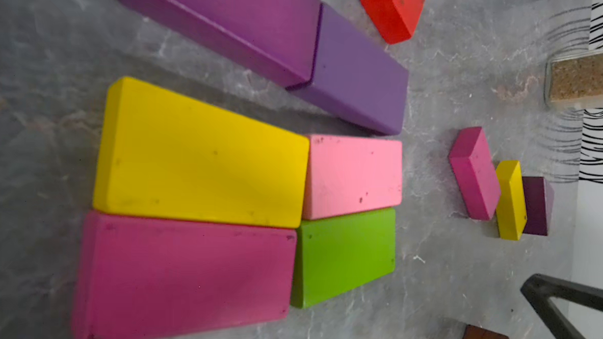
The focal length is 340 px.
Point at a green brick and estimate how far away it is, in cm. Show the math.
Position in the image: (343, 254)
Opposite edges: (337, 216), (348, 291)
Apparent span = sqrt((348 - 337)^2 + (291 - 216)^2) = 76 px
Actual span ≈ 3.0 cm
Depth = focal length * actual span / apparent span = 340 * 3.0 / 76 = 13.4 cm
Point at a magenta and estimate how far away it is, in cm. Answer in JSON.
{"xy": [182, 274], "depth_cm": 9.0}
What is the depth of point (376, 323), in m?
0.180
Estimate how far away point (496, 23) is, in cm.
28.0
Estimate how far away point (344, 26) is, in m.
0.128
